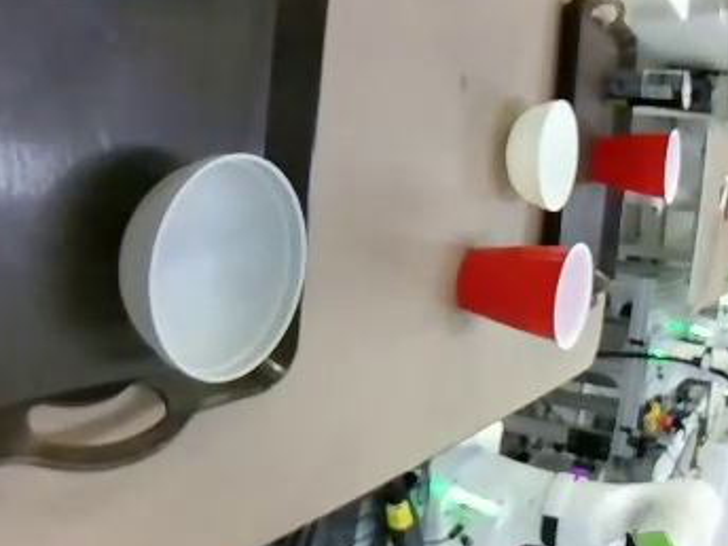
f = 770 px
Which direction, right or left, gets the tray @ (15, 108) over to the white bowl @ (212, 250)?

Right.

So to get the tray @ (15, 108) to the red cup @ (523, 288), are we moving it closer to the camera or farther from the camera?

Farther.

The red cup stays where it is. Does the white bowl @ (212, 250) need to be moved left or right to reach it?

Right.

